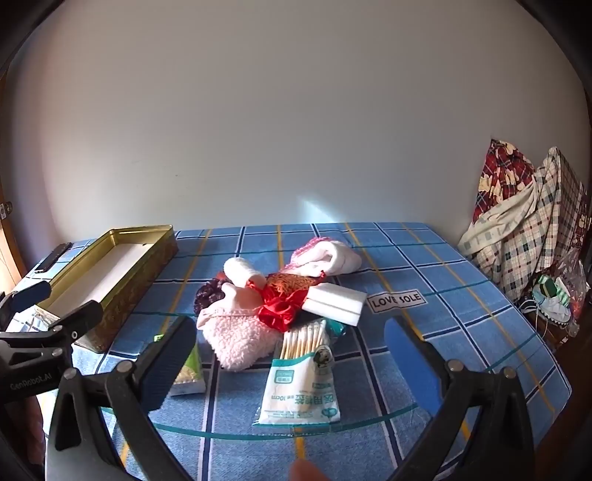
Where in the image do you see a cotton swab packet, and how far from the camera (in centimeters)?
[303, 381], 16.5 centimeters

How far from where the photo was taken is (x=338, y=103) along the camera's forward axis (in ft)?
1.297

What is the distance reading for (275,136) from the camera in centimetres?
42.5

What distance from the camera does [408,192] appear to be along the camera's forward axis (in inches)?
19.97

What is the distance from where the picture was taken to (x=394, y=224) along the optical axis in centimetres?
52.8

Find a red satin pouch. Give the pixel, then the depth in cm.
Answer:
(281, 307), 22.2 cm

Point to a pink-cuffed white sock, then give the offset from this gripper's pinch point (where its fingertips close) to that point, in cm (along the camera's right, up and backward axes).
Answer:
[333,255], offset (5.4, 3.3, -15.2)

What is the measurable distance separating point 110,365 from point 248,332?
183mm

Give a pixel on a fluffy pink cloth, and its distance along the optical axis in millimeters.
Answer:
(237, 340), 201 millimeters

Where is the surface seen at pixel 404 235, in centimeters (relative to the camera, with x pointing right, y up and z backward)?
(26.7, 4.2, -47.6)

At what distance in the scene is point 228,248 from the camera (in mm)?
426

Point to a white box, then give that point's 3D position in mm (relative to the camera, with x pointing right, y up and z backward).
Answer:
[333,303], at (43, -49, -213)

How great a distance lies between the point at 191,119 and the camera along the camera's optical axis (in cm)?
38.4

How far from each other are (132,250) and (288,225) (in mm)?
360

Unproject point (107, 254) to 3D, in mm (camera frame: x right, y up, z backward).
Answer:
(-416, -3, -394)

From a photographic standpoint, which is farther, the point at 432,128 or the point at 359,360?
the point at 432,128

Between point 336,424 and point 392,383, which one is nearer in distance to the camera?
point 336,424

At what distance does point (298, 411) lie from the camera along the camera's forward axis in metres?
0.144

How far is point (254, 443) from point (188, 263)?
1.045 ft

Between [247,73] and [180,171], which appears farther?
[180,171]

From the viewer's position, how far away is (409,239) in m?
0.460
